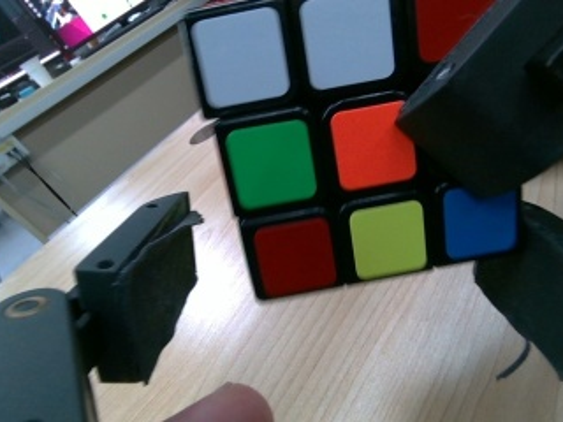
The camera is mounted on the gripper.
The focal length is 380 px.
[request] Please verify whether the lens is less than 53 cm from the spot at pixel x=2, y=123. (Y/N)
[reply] N
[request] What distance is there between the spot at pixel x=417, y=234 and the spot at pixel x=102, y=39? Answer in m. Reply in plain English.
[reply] The spot at pixel x=417, y=234 and the spot at pixel x=102, y=39 sit about 2.100 m from each other.
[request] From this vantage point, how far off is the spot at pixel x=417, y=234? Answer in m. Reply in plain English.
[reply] The z-distance from the camera to the spot at pixel x=417, y=234 is 0.081 m.
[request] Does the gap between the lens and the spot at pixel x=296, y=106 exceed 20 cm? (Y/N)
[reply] N
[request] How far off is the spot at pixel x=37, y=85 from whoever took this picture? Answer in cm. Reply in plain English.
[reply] The distance from the camera to the spot at pixel x=37, y=85 is 148.7 cm.
